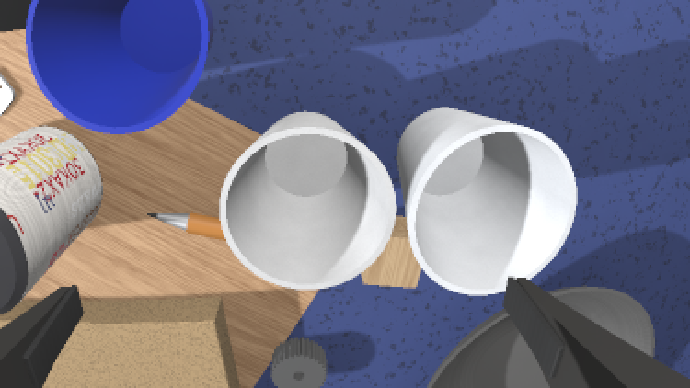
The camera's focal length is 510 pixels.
how far away is the point at (543,160) from the camera in this shot
=> Around 0.231 m.
how far away is the cup seen at (308,205) from the camera in this shot
=> Around 0.294 m.
how far away is the gear seen at (299,366) from the camera in this shot
=> Around 0.329 m.
how far away is the point at (151,116) from the camera in this shot
=> Around 0.201 m.
how far away is the point at (48,35) from the camera in this shot
=> Around 0.192 m.
how far away is the block seen at (394,262) from the camera in this shot
=> Around 0.292 m.
